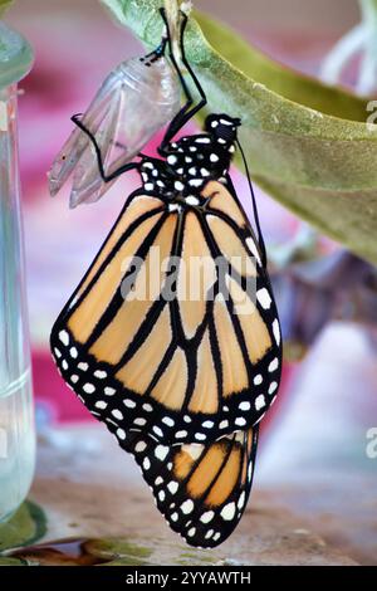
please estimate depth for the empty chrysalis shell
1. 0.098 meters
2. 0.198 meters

2.

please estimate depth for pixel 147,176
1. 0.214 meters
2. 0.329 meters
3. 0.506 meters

1.

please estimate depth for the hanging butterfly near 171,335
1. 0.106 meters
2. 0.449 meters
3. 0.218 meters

3.

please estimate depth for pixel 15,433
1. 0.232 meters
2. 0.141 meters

1.

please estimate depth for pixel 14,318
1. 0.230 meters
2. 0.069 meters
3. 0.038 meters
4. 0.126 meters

1.

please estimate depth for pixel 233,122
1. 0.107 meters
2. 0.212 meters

2.

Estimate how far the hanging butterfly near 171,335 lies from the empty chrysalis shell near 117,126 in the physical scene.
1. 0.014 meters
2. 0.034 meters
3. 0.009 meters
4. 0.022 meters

2.

